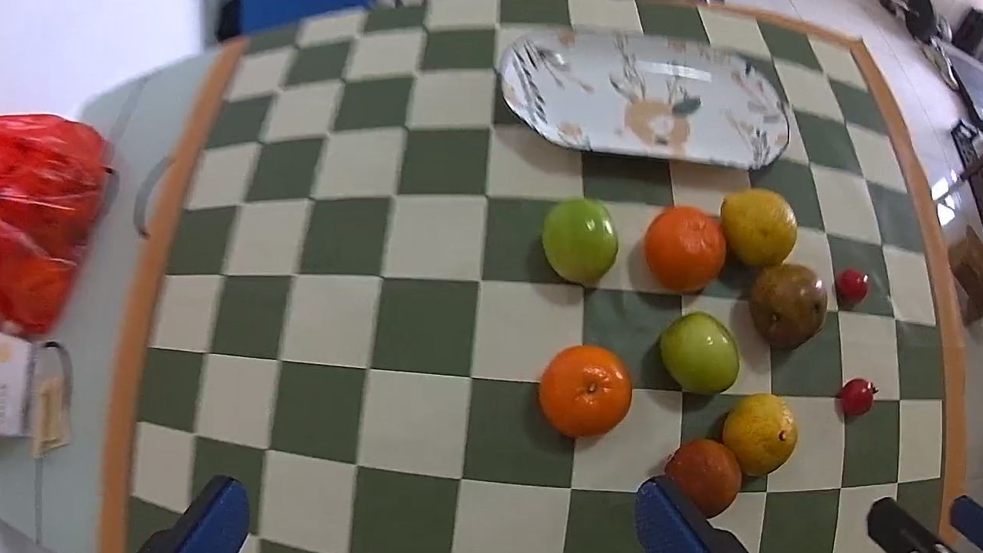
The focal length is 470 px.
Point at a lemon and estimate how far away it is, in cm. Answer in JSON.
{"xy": [759, 431], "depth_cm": 25.5}
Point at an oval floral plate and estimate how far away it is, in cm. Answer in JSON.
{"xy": [626, 93], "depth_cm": 36.7}
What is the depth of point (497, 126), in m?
0.39
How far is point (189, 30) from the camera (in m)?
0.81
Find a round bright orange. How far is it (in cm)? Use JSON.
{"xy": [583, 386], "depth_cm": 29.1}
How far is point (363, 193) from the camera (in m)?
0.40
